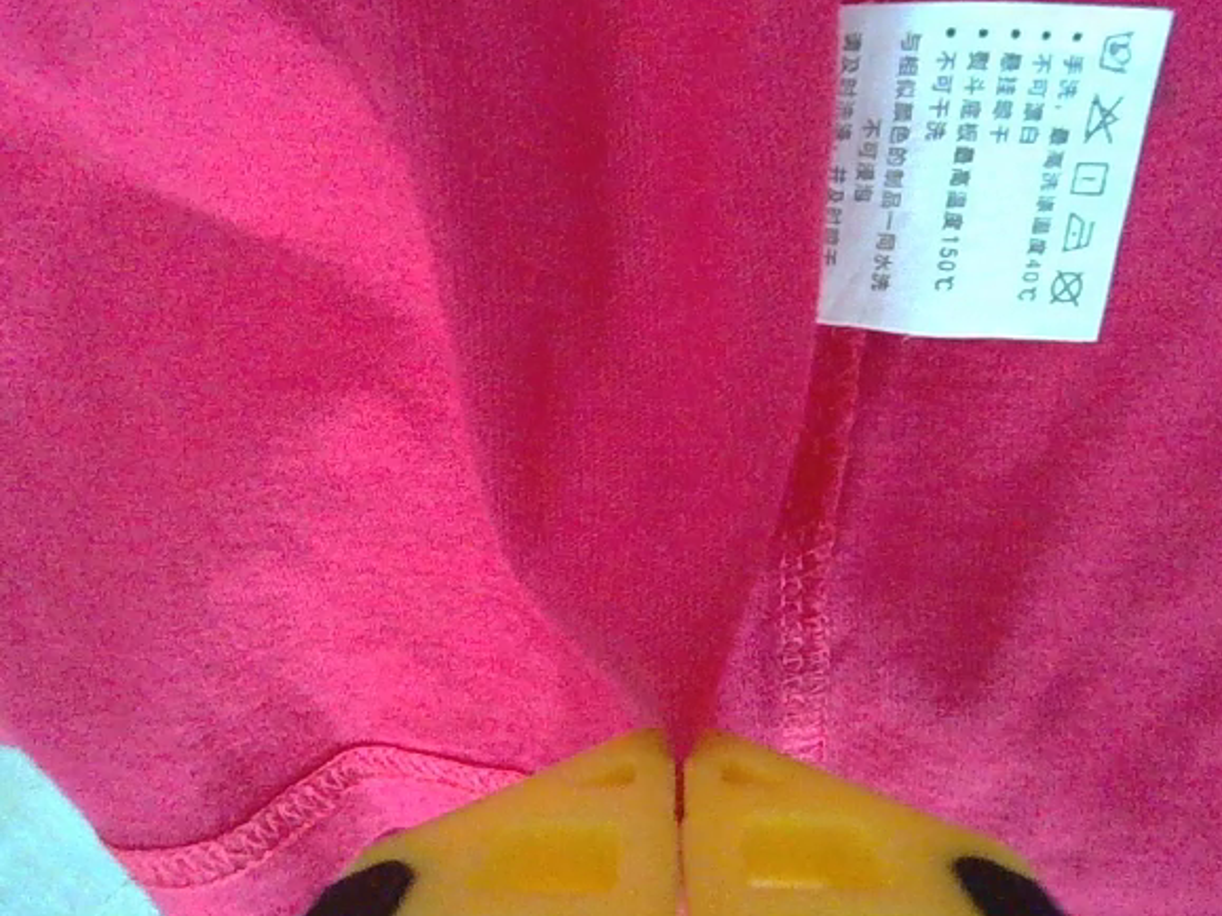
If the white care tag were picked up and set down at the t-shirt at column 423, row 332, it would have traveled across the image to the left.
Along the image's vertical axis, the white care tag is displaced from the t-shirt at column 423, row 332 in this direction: up.
